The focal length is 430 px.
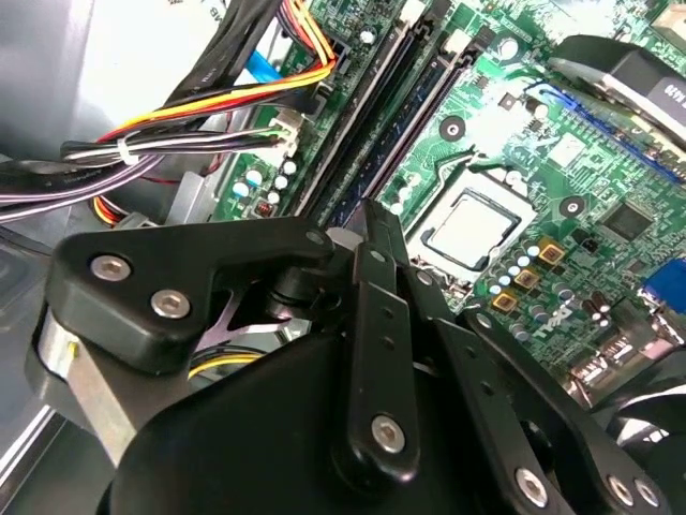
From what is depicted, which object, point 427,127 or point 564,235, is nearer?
point 427,127

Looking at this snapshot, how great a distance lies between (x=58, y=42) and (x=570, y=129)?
24.3 cm

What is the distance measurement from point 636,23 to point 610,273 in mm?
124

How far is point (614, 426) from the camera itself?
0.688ft

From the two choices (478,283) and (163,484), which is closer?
(163,484)

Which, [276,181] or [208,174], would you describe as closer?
[276,181]

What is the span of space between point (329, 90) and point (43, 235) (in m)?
0.14

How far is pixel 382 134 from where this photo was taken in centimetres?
19.2

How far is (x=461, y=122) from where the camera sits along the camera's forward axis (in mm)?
192

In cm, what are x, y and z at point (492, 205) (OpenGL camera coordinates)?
(7.5, 2.4, -21.0)

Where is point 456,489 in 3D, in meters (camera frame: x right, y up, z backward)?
(0.019, -0.039, -0.069)

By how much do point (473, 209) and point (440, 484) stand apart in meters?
0.16

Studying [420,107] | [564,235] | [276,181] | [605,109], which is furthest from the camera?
[564,235]

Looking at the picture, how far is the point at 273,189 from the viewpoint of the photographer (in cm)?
20.5

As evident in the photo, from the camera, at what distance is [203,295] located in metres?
0.08

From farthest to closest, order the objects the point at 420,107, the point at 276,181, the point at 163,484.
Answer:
the point at 276,181
the point at 420,107
the point at 163,484

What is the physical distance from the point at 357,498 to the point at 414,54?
6.45 inches

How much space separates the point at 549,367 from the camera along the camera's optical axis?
0.27 m

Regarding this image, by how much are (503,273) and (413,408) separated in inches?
6.89

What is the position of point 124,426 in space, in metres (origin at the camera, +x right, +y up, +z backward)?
(-0.033, -0.027, -0.065)

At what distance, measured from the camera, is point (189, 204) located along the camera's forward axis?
8.93 inches

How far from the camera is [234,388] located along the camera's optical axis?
0.07 metres

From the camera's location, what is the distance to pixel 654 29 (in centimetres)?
16.9
